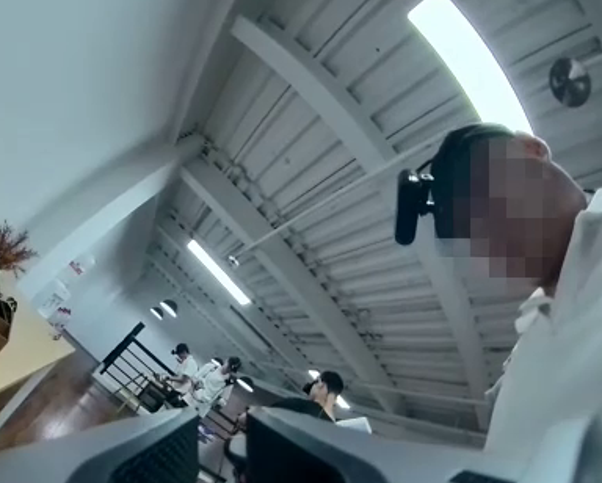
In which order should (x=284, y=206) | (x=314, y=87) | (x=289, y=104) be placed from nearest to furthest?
1. (x=314, y=87)
2. (x=289, y=104)
3. (x=284, y=206)

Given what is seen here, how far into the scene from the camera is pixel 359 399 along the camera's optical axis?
397.4 cm

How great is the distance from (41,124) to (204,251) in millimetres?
2269

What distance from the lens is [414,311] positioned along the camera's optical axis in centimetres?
254.1

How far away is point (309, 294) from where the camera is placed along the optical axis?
2.878 m

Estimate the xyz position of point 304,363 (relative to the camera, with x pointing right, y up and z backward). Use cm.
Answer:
(18.7, -253.4, -467.5)

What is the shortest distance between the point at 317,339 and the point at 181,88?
3993 millimetres

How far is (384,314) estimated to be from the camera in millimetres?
2806

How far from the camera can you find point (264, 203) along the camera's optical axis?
2.682 m

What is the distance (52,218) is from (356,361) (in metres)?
3.842

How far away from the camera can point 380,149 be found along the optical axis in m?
1.548

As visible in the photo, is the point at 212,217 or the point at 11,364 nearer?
the point at 11,364

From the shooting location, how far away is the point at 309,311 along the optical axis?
9.482 feet

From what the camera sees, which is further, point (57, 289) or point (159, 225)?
point (159, 225)

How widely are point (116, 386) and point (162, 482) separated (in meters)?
4.044

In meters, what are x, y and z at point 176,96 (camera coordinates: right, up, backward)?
(-0.923, 1.251, -1.692)

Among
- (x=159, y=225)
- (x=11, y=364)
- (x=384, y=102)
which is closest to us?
(x=11, y=364)

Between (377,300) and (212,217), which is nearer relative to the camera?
(377,300)

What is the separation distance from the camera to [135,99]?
4.282 ft

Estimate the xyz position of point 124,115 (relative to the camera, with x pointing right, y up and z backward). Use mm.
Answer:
(-1142, 967, -1322)

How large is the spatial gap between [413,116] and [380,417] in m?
4.524

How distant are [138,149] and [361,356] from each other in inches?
145.53

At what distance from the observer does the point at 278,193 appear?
2512 millimetres
